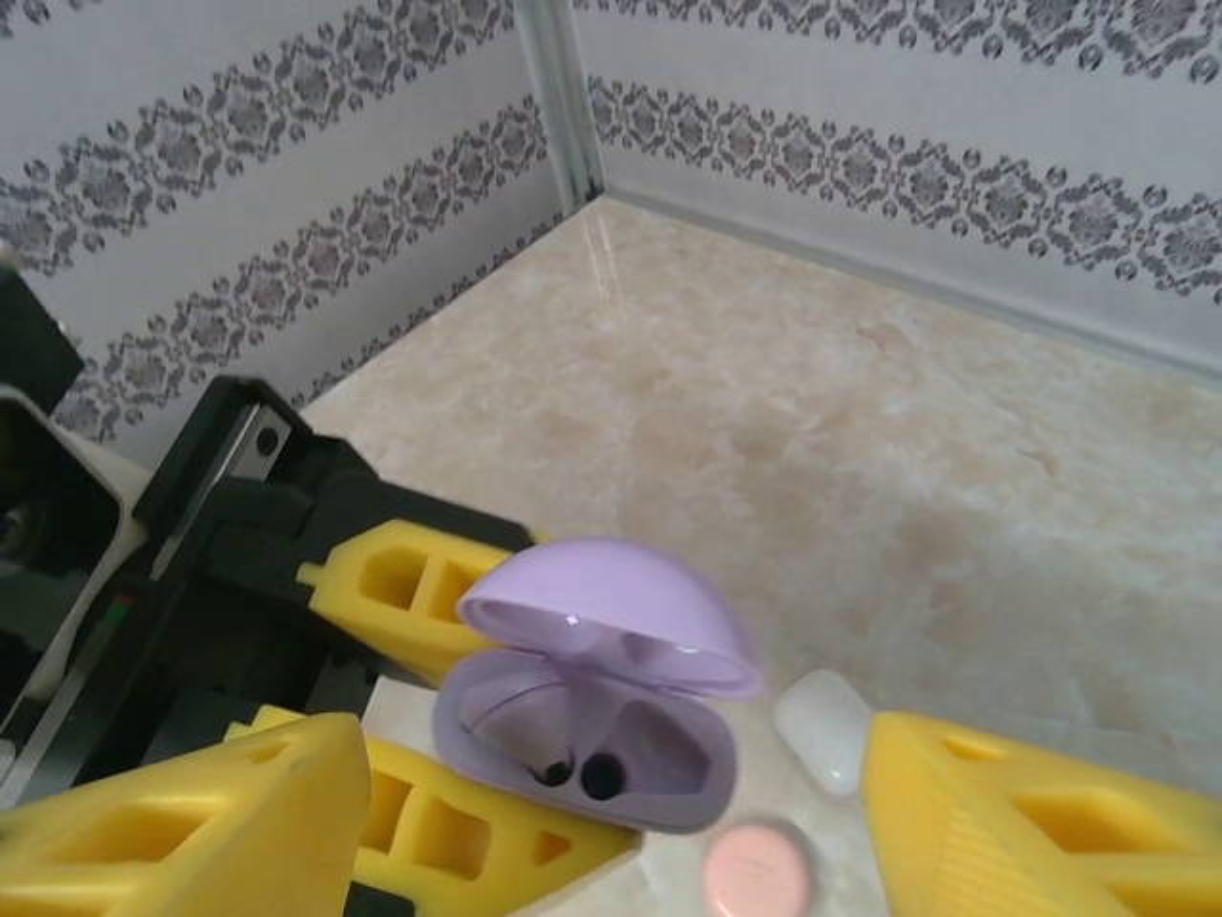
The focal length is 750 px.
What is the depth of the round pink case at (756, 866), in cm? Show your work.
Actual size ≈ 5.0 cm
Edge pixels: (703, 866), (814, 866)
Size in the image = 814 - 703 = 111 px
Depth = focal length * actual size / size in the image = 750 * 5.0 / 111 = 33.8 cm
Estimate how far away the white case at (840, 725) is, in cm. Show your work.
Actual size ≈ 4.3 cm
Edge pixels: (798, 758), (867, 706)
Size in the image = sqrt((867 - 798)^2 + (758 - 706)^2) = 86 px
Depth = focal length * actual size / size in the image = 750 * 4.3 / 86 = 37.5 cm
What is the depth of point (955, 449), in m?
0.495
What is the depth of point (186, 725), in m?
0.117
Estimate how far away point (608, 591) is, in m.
0.108
